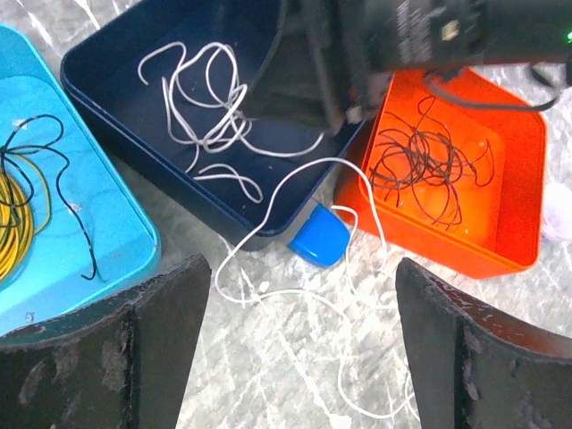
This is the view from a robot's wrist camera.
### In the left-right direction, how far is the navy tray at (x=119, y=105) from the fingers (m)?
0.153 metres to the left

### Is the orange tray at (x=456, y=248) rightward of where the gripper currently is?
Yes

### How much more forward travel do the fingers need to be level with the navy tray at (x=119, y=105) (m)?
0.179 metres

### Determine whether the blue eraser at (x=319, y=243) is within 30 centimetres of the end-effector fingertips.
Yes

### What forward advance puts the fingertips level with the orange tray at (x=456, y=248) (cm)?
10.8 centimetres

